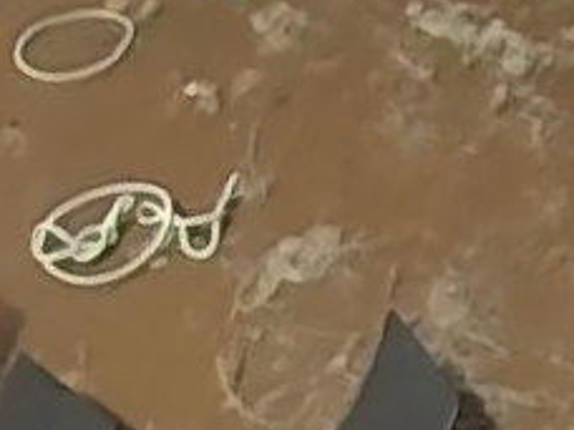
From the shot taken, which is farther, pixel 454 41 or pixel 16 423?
pixel 454 41

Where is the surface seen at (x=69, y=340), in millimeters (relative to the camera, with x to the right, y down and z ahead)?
(-57, 33, 406)

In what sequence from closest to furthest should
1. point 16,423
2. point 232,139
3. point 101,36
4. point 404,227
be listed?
point 16,423 < point 404,227 < point 232,139 < point 101,36

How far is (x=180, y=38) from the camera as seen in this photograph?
1.670ft

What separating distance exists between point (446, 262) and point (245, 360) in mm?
62

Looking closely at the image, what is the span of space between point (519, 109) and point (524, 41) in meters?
0.037

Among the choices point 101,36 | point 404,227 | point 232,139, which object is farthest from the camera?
point 101,36

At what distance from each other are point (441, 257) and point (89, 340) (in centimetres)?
9.5

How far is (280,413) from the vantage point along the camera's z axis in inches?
14.88

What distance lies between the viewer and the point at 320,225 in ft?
1.411

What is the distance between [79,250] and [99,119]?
0.061m

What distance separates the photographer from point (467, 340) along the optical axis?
387mm

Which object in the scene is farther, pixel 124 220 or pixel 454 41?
pixel 454 41

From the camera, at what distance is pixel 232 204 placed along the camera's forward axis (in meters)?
0.437

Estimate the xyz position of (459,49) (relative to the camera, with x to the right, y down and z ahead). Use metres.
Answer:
(0.055, -0.053, 0.482)

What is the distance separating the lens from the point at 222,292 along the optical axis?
0.414 metres

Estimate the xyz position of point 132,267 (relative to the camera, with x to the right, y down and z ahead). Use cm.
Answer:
(-4.2, 1.5, 42.7)

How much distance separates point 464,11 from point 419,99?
46 millimetres

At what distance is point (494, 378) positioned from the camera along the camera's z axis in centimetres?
37.7

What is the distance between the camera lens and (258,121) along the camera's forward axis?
468 mm

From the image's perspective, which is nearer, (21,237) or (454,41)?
(21,237)

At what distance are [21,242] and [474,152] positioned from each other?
0.132 metres

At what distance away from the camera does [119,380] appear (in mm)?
393
